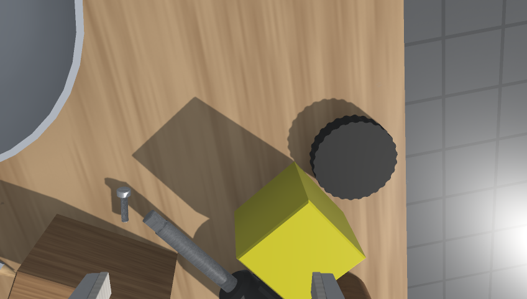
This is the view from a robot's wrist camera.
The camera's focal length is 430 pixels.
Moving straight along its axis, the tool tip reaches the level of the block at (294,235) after 7.4 centimetres.
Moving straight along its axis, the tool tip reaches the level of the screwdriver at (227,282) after 10.1 centimetres.
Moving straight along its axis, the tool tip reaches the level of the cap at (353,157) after 11.2 centimetres.
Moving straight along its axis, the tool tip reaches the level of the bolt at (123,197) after 10.9 centimetres.
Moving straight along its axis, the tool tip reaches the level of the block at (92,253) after 9.1 centimetres.
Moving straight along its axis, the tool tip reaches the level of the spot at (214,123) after 11.9 centimetres.
